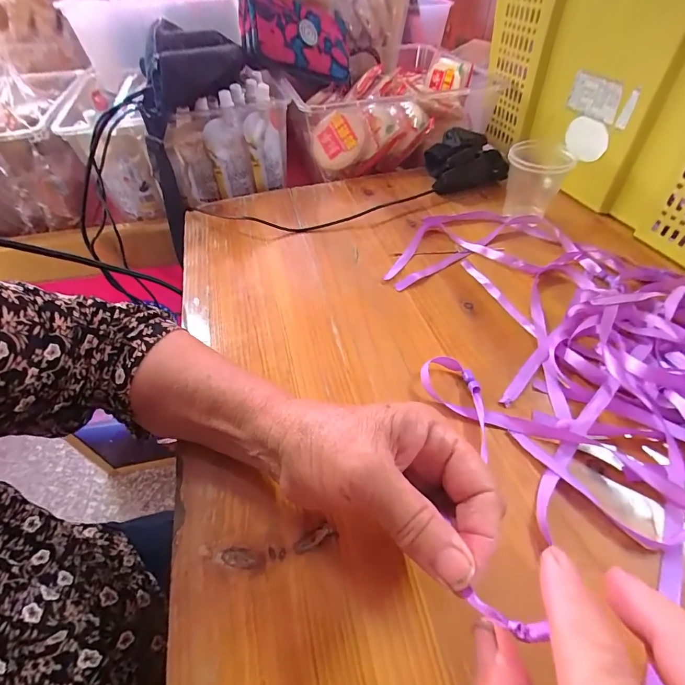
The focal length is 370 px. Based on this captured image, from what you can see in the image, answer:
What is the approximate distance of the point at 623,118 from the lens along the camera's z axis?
0.404 metres

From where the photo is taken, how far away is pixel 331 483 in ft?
0.529

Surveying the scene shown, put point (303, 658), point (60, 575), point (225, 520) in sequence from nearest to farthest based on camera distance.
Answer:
point (303, 658) → point (225, 520) → point (60, 575)

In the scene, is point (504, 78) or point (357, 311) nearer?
point (357, 311)

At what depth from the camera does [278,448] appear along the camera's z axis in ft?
0.624

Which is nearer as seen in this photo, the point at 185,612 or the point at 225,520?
the point at 185,612

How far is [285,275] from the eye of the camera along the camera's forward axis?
0.404 metres

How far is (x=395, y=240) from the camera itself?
43.3cm

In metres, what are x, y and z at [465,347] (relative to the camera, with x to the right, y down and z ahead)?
(0.105, 0.004, 0.320)

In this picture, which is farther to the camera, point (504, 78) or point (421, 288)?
point (504, 78)

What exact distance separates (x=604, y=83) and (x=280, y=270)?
413 mm

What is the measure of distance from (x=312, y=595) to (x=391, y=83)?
793mm

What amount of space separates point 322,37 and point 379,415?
0.698m

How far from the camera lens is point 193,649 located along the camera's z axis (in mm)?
201

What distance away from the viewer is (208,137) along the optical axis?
50.9cm

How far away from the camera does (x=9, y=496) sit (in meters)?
0.236

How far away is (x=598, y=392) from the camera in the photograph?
0.883 feet

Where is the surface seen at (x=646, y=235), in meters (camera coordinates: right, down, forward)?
(0.335, -0.118, 0.411)

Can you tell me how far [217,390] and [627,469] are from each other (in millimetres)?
271

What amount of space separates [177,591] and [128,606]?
11.7 cm

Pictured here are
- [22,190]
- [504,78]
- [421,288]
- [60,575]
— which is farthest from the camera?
[504,78]

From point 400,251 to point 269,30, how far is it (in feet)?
1.498

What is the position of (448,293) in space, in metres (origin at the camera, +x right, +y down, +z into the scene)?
(0.105, -0.049, 0.371)
